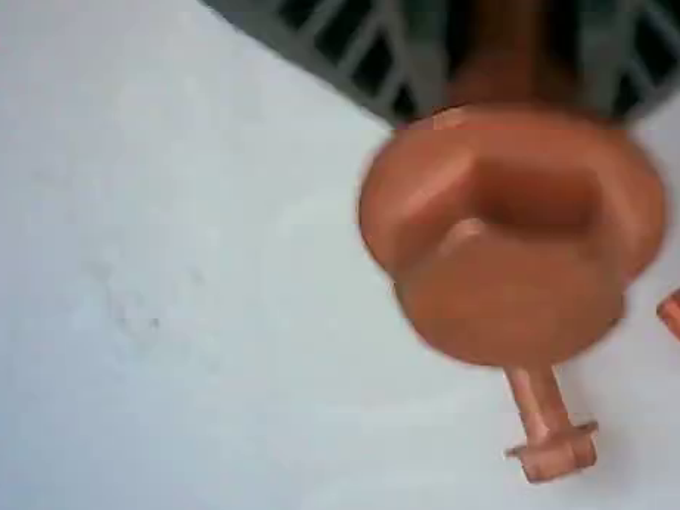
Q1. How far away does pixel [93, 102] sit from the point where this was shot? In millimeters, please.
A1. From where the picture was taken, pixel [93, 102] is about 268 mm away.

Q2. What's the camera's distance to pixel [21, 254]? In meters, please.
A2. From the viewpoint of this photo, pixel [21, 254] is 0.258 m away.

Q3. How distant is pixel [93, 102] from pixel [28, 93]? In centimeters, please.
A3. Pixel [28, 93] and pixel [93, 102] sit about 2.4 cm from each other.

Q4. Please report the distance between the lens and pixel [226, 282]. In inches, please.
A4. In camera coordinates, pixel [226, 282] has a depth of 11.1 in.

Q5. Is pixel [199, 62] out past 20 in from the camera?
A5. no

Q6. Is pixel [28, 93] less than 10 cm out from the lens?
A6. no

